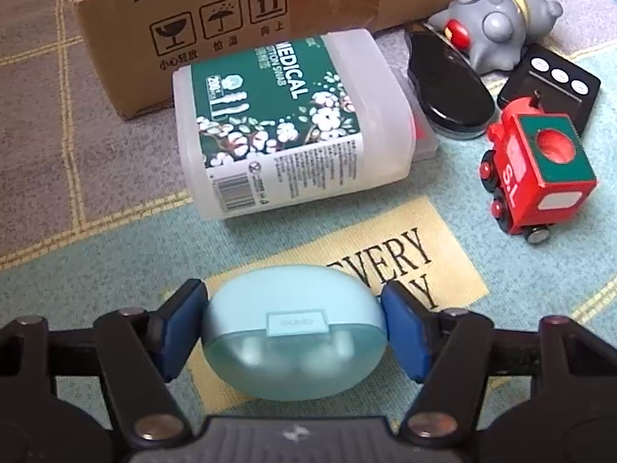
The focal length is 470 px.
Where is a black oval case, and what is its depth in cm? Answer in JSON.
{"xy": [451, 81], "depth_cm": 23.1}
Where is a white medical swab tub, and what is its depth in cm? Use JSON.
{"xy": [294, 125], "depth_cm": 15.7}
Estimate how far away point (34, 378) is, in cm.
6.9
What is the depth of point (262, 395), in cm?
13.1
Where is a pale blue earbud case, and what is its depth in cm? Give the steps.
Position in the image: (294, 331)
Opposite edges: (202, 341), (385, 324)
Span in pixels = √((385 - 202)² + (341 - 324)²) = 184 px
Physical span ≈ 5.3 cm
Distance = focal length · physical span / span in pixels = 470 · 5.3 / 184 = 13.5 cm
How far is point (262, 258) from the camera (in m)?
0.187
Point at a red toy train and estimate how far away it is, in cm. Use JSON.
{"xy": [536, 166], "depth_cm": 15.2}
